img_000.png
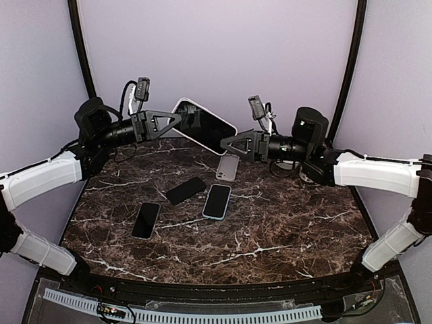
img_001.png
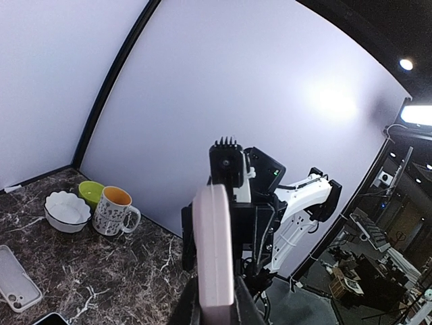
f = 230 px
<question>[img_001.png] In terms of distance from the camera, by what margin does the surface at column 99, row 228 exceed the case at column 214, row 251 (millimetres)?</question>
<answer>501</answer>
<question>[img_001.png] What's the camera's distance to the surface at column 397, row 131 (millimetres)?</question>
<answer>627</answer>
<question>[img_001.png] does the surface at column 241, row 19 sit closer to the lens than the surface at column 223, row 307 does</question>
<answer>No</answer>
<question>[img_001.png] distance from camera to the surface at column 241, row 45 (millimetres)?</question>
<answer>702</answer>
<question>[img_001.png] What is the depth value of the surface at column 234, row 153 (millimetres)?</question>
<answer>234</answer>
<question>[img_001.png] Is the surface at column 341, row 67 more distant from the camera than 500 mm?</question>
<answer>Yes</answer>
